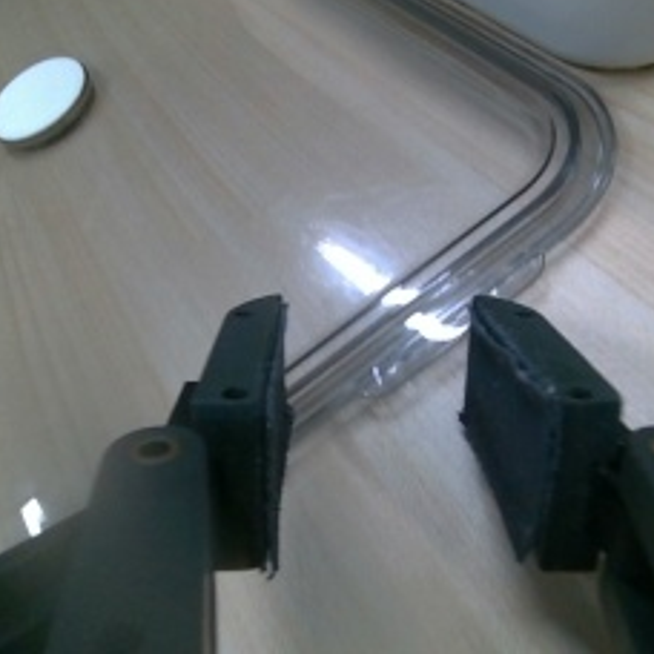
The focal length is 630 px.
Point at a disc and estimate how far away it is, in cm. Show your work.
Pixel: (41, 101)
Opposite edges: (2, 142), (79, 65)
Apparent span = √((79 − 2)² + (142 − 65)²) = 109 px
Real span ≈ 3.5 cm
Depth = focal length × real span ÷ apparent span = 630 × 3.5 ÷ 109 = 20.2 cm
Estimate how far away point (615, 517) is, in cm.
6.6
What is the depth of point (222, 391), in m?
0.075
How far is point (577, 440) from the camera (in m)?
0.066
